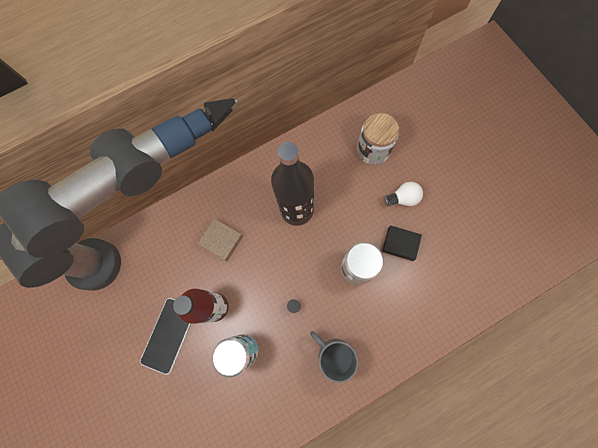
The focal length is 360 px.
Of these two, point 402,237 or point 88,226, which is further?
point 88,226

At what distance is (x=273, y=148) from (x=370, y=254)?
357mm

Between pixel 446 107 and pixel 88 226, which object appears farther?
pixel 88 226

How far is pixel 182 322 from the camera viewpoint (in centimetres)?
74.9

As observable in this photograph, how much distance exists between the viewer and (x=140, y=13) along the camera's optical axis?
6.836 ft

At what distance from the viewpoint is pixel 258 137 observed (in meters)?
1.229

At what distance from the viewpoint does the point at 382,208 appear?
0.802 meters

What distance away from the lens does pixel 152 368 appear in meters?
0.729

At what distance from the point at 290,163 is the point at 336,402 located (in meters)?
0.491

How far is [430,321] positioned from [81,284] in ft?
2.418

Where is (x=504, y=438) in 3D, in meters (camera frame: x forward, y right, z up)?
(1.474, 0.855, -0.892)

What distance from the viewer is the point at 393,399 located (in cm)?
152.7

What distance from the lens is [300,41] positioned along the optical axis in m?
0.917

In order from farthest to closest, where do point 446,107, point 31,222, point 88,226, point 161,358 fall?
point 88,226
point 446,107
point 161,358
point 31,222

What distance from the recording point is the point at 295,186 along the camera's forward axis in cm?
59.3

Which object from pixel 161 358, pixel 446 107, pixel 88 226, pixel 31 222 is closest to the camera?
pixel 31 222

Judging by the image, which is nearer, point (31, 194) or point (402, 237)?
point (31, 194)

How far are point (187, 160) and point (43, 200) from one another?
0.602 meters

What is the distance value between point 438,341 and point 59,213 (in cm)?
72.7

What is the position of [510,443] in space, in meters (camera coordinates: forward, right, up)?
(1.468, 0.876, -0.910)

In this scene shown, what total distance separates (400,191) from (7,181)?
888 mm

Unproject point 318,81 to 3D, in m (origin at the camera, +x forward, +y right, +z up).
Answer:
(1.120, 0.060, 0.449)

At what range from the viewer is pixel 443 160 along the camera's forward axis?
2.705ft
